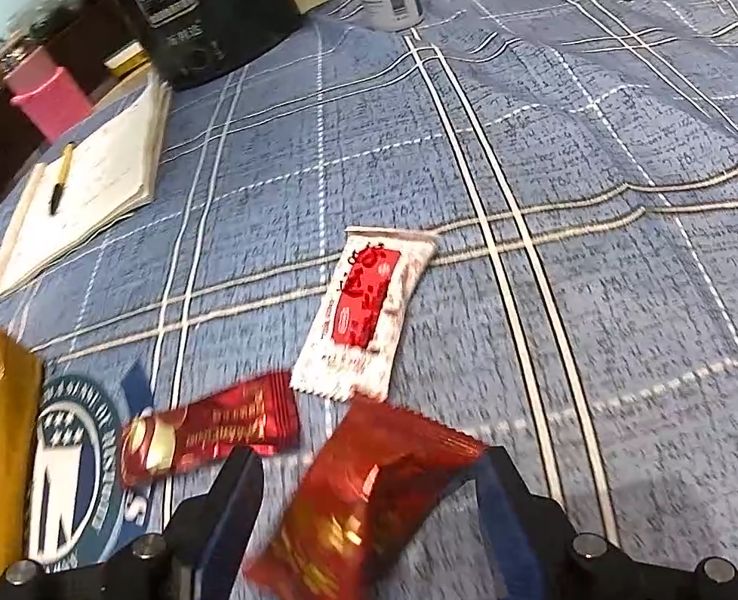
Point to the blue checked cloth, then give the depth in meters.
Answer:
(676,202), 0.163 meters

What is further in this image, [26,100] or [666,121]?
[26,100]

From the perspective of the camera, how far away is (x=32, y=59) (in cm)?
42.2

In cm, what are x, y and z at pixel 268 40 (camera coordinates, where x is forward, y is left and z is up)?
(36.1, 8.8, 23.2)

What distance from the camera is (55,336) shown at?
232 millimetres

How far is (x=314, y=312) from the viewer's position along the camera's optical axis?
18.4 cm

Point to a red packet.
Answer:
(367,534)

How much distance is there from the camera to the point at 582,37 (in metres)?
0.250

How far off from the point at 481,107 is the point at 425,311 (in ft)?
0.422

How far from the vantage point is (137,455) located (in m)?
0.159

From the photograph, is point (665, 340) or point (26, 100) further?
point (26, 100)

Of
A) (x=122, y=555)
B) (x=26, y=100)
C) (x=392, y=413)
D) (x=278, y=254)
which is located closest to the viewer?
(x=122, y=555)

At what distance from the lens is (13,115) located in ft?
3.141

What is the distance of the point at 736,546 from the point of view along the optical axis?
9.1cm

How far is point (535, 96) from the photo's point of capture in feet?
0.726

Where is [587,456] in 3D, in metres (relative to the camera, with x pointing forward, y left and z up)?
(0.124, -0.066, -0.046)

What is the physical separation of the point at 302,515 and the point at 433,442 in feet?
0.136

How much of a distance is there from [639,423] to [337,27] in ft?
1.180

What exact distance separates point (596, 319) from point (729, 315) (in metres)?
0.054
